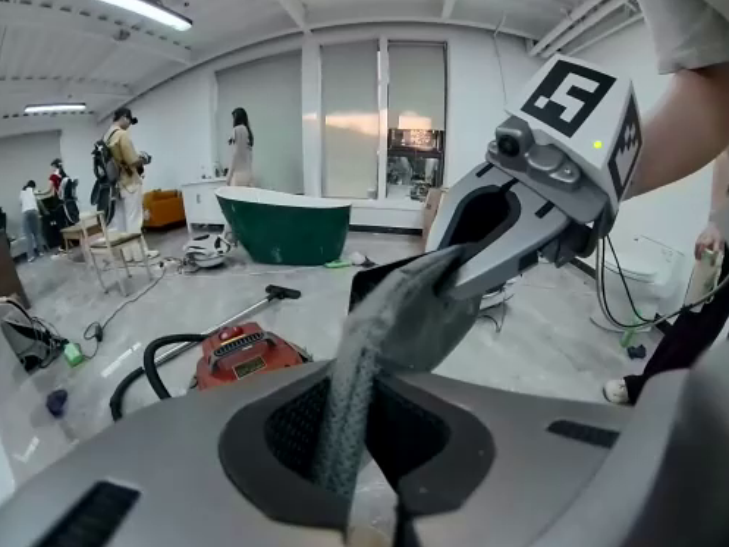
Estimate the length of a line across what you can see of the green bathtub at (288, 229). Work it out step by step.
Real span ≈ 106.1 cm
Edges: (227, 220), (346, 238)
Span in pixels = √((346 - 227)² + (238 - 220)²) = 120 px
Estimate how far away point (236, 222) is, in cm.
176.8
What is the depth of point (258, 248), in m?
1.871
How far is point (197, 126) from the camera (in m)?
2.946
